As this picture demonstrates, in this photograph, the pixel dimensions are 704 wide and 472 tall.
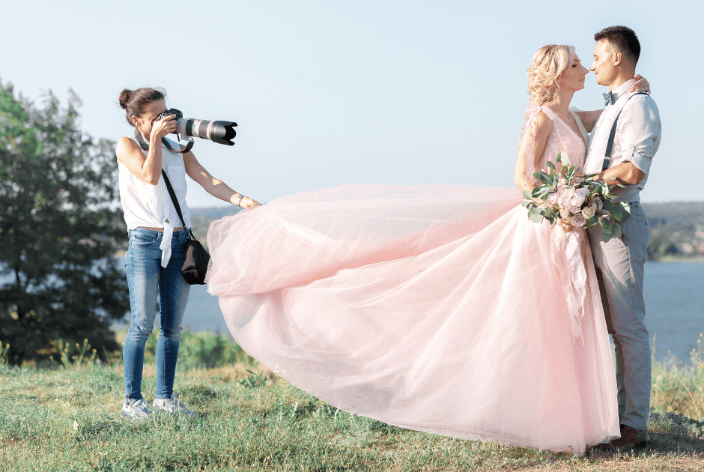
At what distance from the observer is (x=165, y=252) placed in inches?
144

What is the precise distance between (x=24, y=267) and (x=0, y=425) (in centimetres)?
1951

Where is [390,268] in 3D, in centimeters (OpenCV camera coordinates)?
(25, 21, 350)

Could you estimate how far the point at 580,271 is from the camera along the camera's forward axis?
316 centimetres

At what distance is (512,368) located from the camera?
307cm

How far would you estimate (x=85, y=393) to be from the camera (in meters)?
4.74

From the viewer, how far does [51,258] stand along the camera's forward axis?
67.0 ft

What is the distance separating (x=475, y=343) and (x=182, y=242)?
2.08 m

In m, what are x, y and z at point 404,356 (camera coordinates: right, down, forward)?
(0.32, 0.73, 3.31)

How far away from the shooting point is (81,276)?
21.0m

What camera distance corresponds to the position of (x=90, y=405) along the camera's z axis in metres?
4.38

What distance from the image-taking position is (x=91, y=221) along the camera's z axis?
868 inches

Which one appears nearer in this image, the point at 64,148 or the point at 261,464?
the point at 261,464

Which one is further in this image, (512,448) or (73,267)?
(73,267)

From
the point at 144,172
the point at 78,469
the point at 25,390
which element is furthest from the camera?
the point at 25,390

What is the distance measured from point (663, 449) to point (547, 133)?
214 cm

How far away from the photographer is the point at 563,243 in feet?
10.5

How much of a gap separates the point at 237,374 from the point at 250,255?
2.72 m

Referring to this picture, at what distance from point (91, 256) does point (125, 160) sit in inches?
774

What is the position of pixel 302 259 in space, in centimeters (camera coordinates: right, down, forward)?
(-33, 16, 363)

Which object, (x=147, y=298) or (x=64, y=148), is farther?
(x=64, y=148)

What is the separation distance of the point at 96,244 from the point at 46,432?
19.9m

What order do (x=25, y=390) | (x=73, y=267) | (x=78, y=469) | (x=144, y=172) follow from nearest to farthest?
(x=78, y=469) → (x=144, y=172) → (x=25, y=390) → (x=73, y=267)
